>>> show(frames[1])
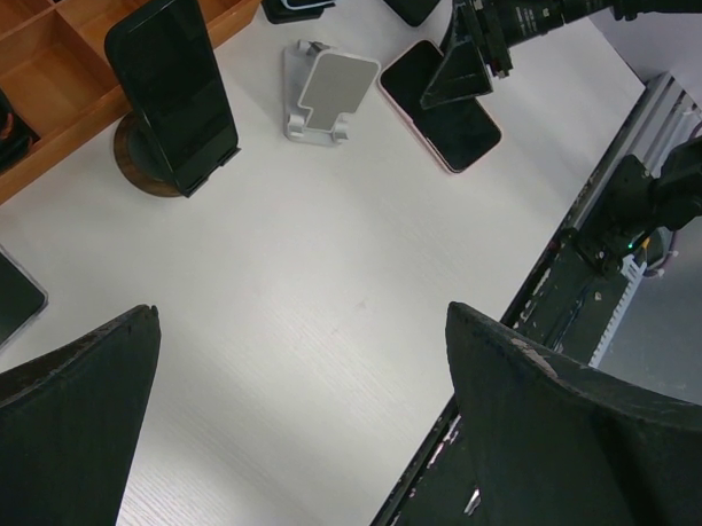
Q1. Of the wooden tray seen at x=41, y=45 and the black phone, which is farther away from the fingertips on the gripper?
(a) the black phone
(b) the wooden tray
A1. (b) the wooden tray

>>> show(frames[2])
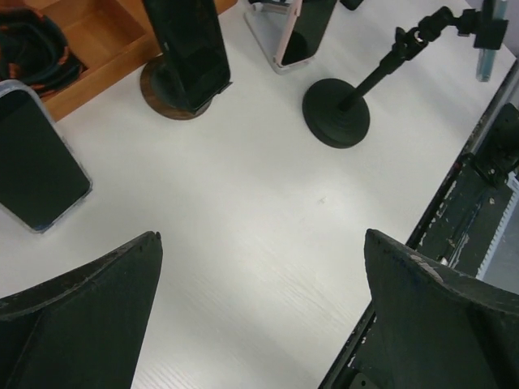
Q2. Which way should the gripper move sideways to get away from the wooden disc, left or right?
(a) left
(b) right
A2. (b) right

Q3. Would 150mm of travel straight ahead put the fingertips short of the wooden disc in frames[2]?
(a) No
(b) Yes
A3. (b) Yes

